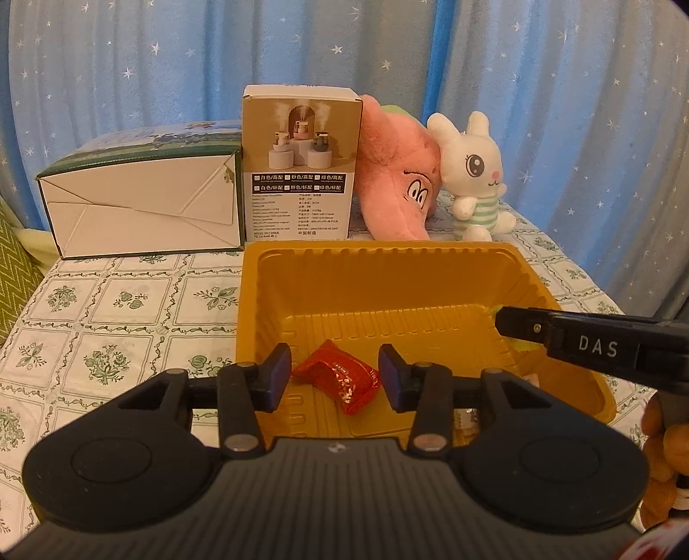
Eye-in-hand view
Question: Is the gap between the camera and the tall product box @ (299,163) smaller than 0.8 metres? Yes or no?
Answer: yes

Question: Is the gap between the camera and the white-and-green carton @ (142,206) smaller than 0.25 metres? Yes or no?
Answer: no

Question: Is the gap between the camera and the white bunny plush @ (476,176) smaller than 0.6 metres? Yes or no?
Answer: yes

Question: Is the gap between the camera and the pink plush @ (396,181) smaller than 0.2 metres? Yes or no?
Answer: no

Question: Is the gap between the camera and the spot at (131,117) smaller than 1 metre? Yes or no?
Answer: yes

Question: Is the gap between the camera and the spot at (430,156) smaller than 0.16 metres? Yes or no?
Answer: no

